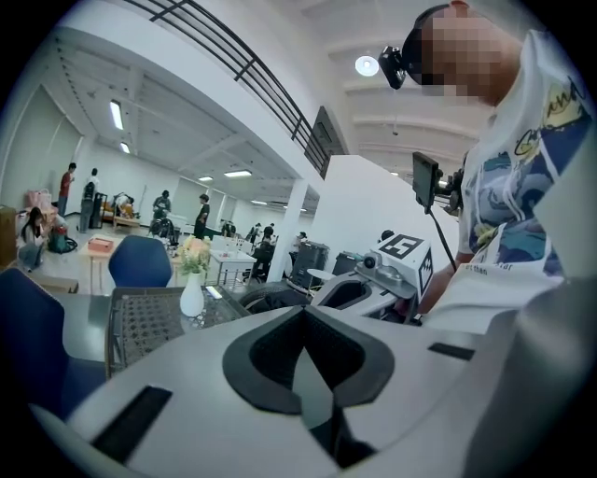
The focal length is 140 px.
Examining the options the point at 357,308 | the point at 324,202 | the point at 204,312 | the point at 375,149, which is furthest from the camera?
the point at 375,149

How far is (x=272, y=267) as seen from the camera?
3.158 meters

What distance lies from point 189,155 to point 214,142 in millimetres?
1622

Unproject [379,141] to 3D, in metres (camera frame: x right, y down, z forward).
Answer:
(3.460, -4.212, 4.988)

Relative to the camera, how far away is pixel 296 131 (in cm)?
257.0

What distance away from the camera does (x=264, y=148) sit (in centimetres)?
212.7

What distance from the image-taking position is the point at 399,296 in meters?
0.138

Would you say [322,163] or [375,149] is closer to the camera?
[322,163]

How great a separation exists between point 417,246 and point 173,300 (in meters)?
0.934

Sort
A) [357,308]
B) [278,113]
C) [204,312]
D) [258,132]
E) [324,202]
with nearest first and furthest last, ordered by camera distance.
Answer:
[357,308]
[204,312]
[258,132]
[278,113]
[324,202]

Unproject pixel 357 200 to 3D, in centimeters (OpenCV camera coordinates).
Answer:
(149.0, -96.8, 342.8)

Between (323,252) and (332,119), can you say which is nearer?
(323,252)

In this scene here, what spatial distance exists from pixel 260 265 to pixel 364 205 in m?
3.041

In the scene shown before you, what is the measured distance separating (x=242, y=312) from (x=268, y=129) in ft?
7.966

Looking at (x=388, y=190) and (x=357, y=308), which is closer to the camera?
(x=357, y=308)

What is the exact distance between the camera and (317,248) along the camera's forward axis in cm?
293.1

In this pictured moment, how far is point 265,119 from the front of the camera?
5.782 feet

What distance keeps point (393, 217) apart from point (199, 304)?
149.06 inches

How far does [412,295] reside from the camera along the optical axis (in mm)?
134

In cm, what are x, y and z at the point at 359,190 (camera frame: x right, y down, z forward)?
(155.9, -122.5, 343.0)

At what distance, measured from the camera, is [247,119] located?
1.549 meters

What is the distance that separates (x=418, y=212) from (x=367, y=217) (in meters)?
1.294

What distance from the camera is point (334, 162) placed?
381.8 centimetres
